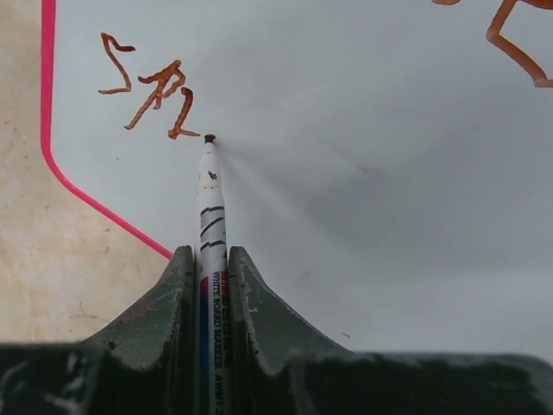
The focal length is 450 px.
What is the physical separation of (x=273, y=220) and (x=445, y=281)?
0.234 feet

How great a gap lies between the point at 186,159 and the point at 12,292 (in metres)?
0.17

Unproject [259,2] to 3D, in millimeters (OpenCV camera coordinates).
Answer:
(-5, -62, 135)

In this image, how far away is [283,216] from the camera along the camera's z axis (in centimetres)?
19.3

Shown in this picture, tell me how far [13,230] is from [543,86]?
0.921 ft

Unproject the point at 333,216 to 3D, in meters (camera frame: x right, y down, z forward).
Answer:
(0.022, 0.003, 0.182)

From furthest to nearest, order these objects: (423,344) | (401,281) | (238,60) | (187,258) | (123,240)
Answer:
(123,240), (423,344), (401,281), (238,60), (187,258)

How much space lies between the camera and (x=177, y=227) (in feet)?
0.76

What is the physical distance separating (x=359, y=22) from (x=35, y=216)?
23.2 centimetres

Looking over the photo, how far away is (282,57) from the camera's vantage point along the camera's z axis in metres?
0.14

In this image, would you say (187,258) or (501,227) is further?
(501,227)

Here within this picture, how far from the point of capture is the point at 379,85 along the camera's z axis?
0.14 meters

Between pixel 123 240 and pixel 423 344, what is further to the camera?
pixel 123 240

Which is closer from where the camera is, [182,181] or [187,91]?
[187,91]

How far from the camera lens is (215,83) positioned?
162 millimetres

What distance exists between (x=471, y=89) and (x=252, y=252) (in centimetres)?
12.3

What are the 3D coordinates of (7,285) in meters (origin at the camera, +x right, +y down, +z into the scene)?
(-0.170, 0.050, 0.271)

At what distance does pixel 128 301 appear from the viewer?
275 mm

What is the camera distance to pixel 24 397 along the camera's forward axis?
0.03 m

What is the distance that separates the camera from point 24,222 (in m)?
0.27

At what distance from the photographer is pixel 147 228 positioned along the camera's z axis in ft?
0.79

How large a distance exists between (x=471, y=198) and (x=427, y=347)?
90mm

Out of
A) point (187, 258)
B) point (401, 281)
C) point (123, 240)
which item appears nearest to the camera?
point (187, 258)
